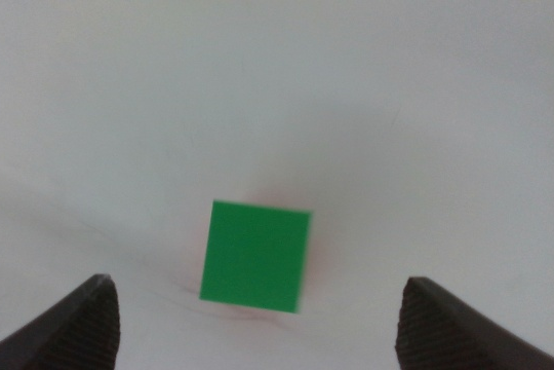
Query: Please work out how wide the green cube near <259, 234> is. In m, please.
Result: 0.048 m
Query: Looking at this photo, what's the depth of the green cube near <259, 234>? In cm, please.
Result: 23.3 cm
